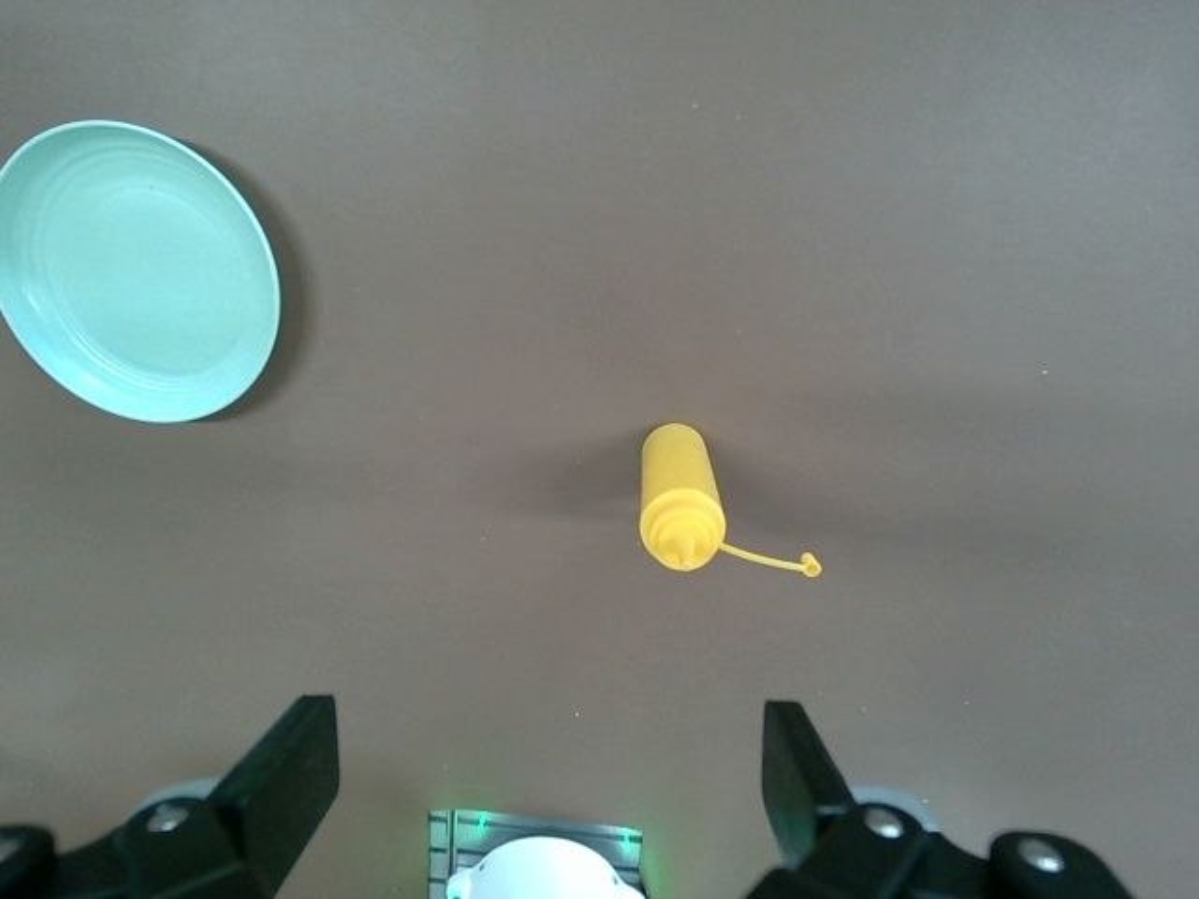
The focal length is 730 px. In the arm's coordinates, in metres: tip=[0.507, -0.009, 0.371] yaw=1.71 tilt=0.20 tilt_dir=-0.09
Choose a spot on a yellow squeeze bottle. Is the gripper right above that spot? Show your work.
Yellow squeeze bottle: at (684, 525)
Spot straight below the gripper: (607, 376)
Gap right in the picture ≈ 0.046 m
Gap up in the picture ≈ -0.052 m
Picture right, in the arm's axes = (cos(yaw), sin(yaw)) = (cos(1.71), sin(1.71)) = (-0.139, 0.990)
Picture up, in the arm's axes = (-sin(yaw), cos(yaw)) = (-0.990, -0.139)
Move = gap right * picture right + gap up * picture up = 0.046 * (-0.139, 0.990) + (-0.052) * (-0.990, -0.139) = (0.045, 0.053) m
Target = tip + move = (0.507, -0.009) + (0.045, 0.053) = (0.552, 0.044) m
Length of the move = sqrt(0.045^2 + 0.053^2) = 0.070 m
Lined up (within 0.02 m)? 0.070 >= 0.02, so no
